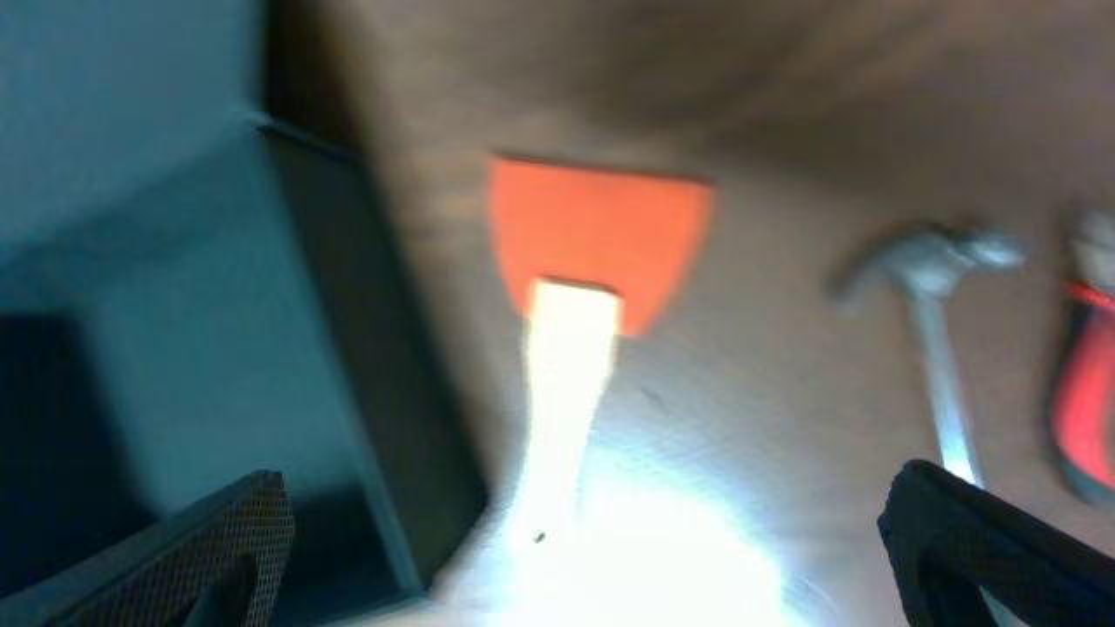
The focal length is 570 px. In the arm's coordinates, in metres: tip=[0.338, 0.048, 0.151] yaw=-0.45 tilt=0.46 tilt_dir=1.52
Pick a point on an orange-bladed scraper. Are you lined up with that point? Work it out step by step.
Orange-bladed scraper: pixel (598, 232)
Where the gripper would land: (623, 386)
Offset right in the image ~ -0.012 m
Offset up in the image ~ 0.069 m
Image right, in the arm's axes = (cos(yaw), sin(yaw)) = (cos(-0.45), sin(-0.45)) = (0.900, -0.435)
Image up, in the arm's axes = (-sin(yaw), cos(yaw)) = (0.435, 0.900)
Move = offset right * image right + offset up * image up = -0.012 * (0.900, -0.435) + 0.069 * (0.435, 0.900) = (0.019, 0.067) m
Goal = tip + move = (0.338, 0.048) + (0.019, 0.067) = (0.357, 0.115) m
Distance to move = sqrt(0.019**2 + 0.067**2) = 0.070 m
Lined up (within 0.02 m)? 0.070 >= 0.02, so no
